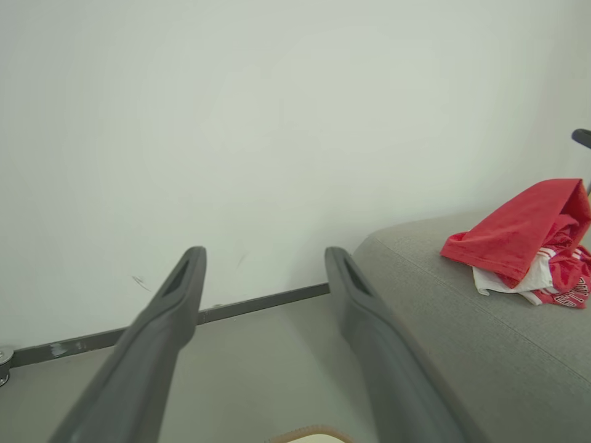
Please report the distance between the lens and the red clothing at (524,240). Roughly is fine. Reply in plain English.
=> About 48 cm from the camera.
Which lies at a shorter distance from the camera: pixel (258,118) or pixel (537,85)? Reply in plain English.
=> The closer one is pixel (258,118).
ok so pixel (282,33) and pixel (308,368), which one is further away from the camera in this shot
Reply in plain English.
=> My answer is pixel (308,368).
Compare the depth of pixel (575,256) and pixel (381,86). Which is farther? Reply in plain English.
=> My answer is pixel (381,86).
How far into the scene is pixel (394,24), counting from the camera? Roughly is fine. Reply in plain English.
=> 76 cm or so.
